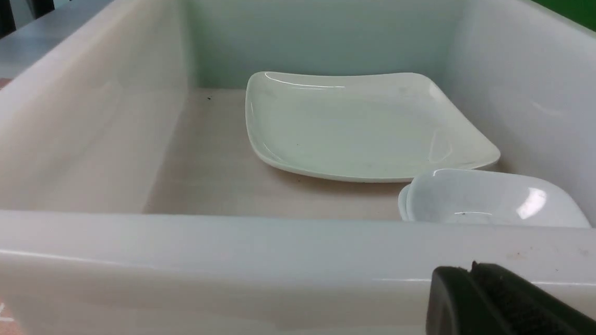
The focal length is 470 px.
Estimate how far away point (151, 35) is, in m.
0.420
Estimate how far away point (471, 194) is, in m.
0.389
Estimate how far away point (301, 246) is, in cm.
14.4
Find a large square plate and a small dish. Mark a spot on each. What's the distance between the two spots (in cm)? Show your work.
Large square plate: at (360, 126), depth ~ 52.9 cm
Small dish: at (491, 200), depth ~ 38.6 cm
Gap across the image ~ 11.4 cm
Depth gap = 52.9 - 38.6 = 14.3 cm
Straight-line distance = sqrt(gap across the image**2 + depth gap**2) = sqrt(11.4**2 + 14.3**2) = 18.3 cm
